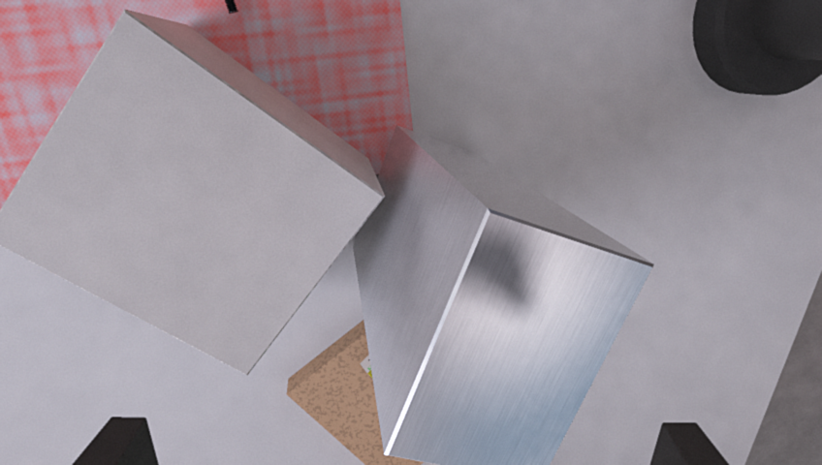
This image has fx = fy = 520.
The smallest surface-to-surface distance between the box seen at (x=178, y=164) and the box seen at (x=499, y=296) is 1 centimeter.
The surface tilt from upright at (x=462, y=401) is 90 degrees.
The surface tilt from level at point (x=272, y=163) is 0 degrees.
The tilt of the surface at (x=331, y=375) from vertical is 90 degrees.
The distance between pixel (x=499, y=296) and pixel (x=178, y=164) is 13 centimeters.
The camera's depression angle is 69 degrees.
